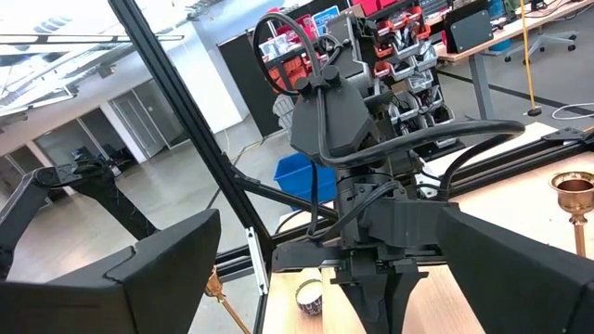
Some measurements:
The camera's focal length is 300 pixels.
Operator: How far the fingers are from the gold candle stick holder at column 572, row 184? A rough figure will do. Don't use digits.
Robot: two hundred seventy millimetres
